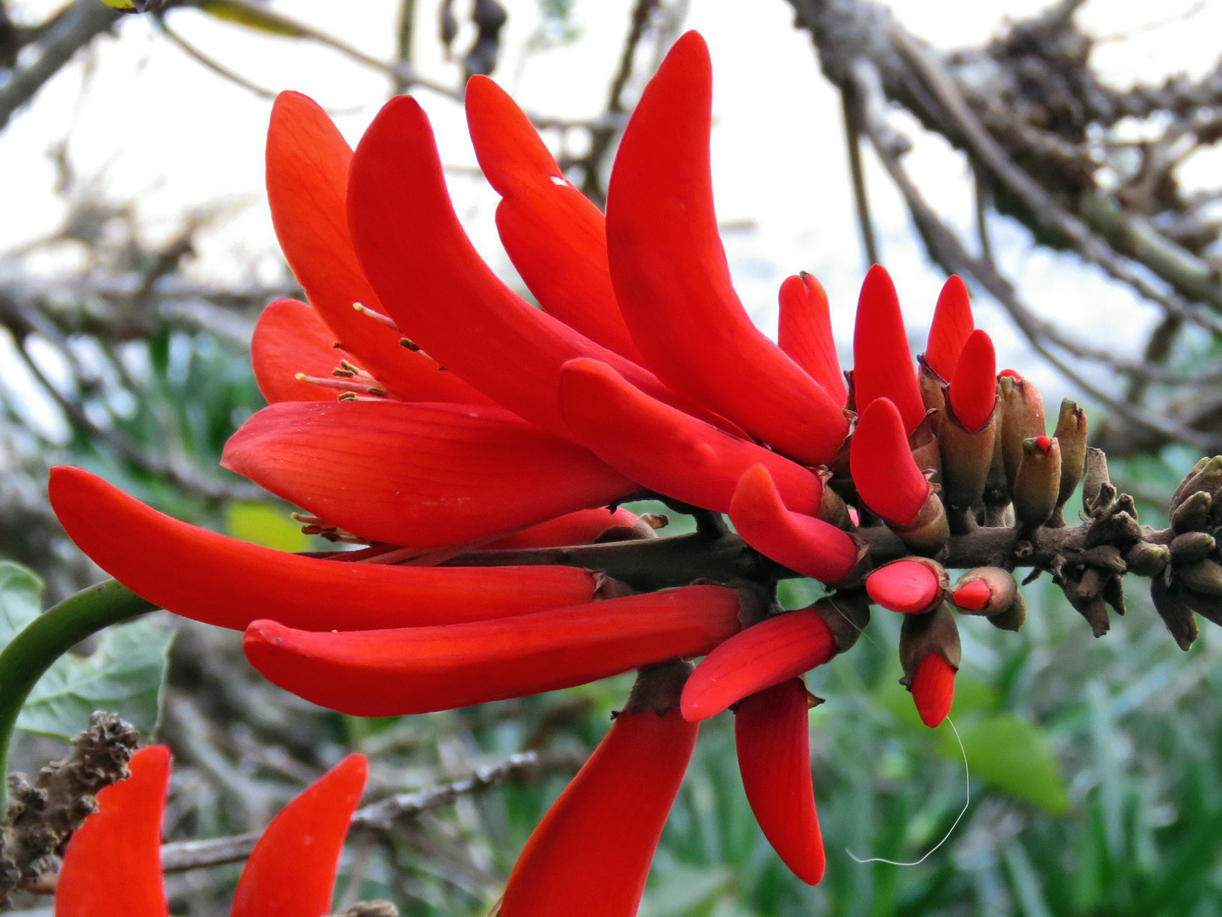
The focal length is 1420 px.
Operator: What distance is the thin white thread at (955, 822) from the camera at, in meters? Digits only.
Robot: 0.168
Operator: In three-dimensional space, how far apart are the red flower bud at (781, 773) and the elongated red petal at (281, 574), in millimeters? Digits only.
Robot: 57
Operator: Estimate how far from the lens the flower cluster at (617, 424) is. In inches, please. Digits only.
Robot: 5.6
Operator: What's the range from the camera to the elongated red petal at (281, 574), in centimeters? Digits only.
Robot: 13.9
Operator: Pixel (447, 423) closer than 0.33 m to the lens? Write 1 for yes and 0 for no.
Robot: 1
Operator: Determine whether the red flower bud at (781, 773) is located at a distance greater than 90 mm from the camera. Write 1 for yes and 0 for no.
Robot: 1
